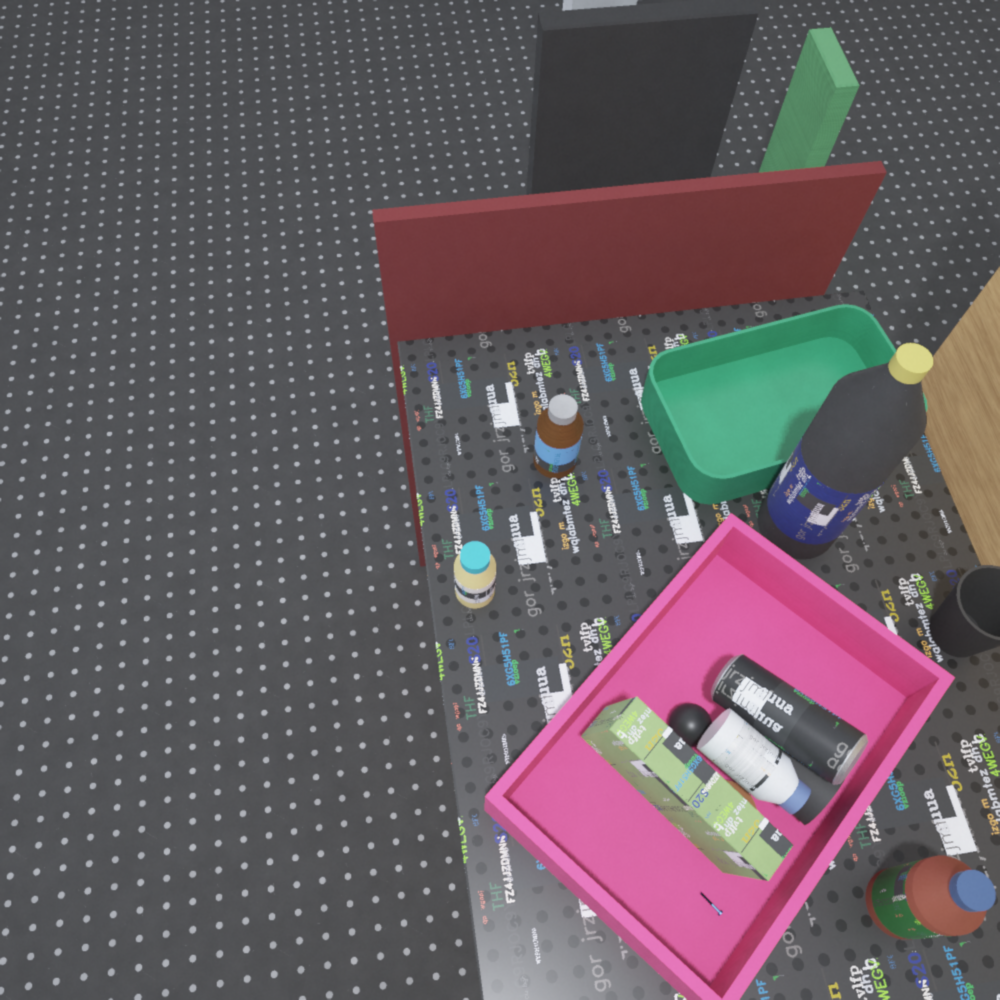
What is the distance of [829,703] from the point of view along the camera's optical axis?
930mm

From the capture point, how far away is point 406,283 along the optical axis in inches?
45.69

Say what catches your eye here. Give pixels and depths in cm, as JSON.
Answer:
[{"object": "box", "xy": [687, 790], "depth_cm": 75.9}]

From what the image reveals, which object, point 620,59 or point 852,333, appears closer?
point 852,333

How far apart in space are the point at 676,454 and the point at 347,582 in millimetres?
1073

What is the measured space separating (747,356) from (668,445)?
0.181 metres

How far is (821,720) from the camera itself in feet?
2.631

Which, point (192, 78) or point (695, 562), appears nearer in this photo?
point (695, 562)

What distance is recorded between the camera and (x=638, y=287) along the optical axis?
1.239 m

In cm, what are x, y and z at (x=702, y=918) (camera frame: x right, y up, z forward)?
(18.5, -38.2, 83.5)

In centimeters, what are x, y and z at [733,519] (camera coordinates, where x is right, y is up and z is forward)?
(24.1, -2.0, 94.3)

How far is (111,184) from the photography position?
2.444 meters

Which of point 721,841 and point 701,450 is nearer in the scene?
point 721,841

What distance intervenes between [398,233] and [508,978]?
0.798m

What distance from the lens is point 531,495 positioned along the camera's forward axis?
103.5 centimetres

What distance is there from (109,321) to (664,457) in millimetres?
1685

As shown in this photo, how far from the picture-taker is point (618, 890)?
0.844m

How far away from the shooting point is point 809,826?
874 millimetres
